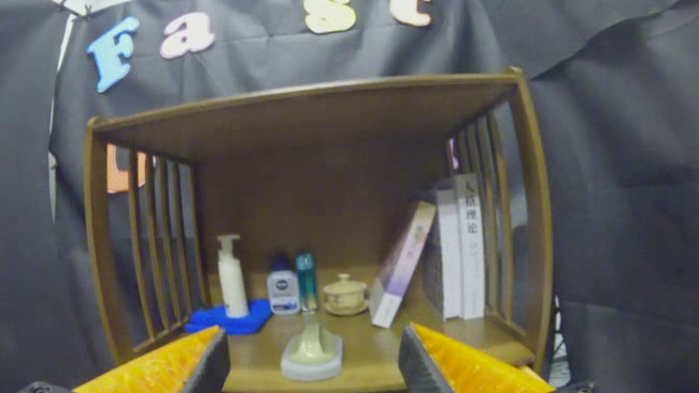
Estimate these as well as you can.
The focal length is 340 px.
Q: quick q: the white pump bottle near 231,276 under 0.3 m from the cam? Write 1 for yes and 0 for no.
A: 0
Q: Please estimate how far the lidded jar near 346,295 lies from point 244,388.
A: about 0.288 m
Q: i need the depth for the wooden cabinet near 319,114
A: about 0.427 m
Q: camera-to-lidded jar near 346,295 minus camera-to-pale dish near 313,351?
A: about 0.213 m
Q: does the small bottle near 282,287 sit further than 0.9 m away from the lens
Write 1 for yes and 0 for no.
A: 0
Q: If I'm looking through this camera, how far away is point 432,81?
A: about 0.343 m
Q: Tell me the distance between the camera and point 534,28.
A: about 0.829 m
